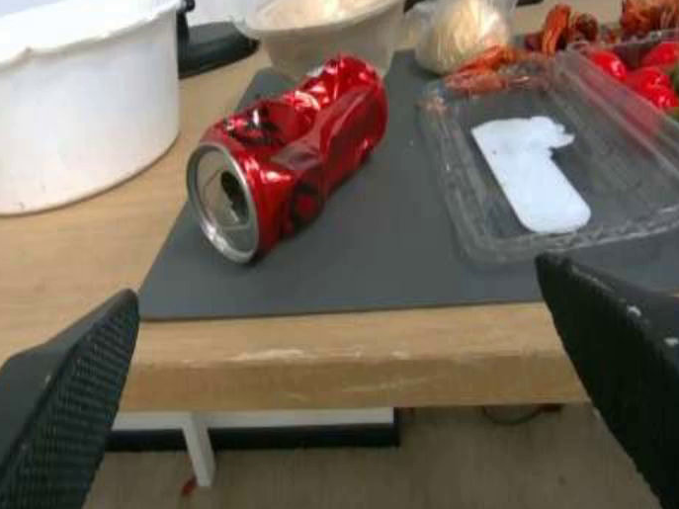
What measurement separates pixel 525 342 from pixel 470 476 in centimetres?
94.7

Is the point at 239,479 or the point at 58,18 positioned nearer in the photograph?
the point at 58,18

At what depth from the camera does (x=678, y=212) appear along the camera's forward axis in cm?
24.2

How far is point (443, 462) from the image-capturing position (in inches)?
43.66

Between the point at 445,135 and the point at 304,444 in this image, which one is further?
the point at 304,444

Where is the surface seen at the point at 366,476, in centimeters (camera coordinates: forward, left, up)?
(108.8, -5.7, -37.3)

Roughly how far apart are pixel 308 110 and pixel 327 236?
6.5cm

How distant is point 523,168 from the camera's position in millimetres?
308

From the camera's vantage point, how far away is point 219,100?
1.683ft

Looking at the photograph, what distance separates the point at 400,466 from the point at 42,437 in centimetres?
110.3

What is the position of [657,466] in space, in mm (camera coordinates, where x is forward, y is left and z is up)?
(86, -53, -27)

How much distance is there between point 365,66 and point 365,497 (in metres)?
0.88

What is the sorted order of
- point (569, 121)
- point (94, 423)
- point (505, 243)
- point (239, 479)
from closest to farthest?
point (94, 423) < point (505, 243) < point (569, 121) < point (239, 479)

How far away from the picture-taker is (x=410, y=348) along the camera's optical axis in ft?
0.71

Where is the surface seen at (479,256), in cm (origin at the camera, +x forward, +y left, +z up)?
(24.5, -6.9, -0.1)

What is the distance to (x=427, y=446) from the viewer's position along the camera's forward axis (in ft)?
3.75

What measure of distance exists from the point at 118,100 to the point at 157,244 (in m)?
0.10

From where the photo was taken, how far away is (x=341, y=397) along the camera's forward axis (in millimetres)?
225

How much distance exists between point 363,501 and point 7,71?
3.069 ft

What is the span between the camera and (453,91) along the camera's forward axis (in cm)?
40.1

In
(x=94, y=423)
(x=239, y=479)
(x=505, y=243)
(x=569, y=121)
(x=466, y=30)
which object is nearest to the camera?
(x=94, y=423)

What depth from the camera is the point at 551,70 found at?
1.252 ft

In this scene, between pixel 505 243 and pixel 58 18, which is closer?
pixel 505 243
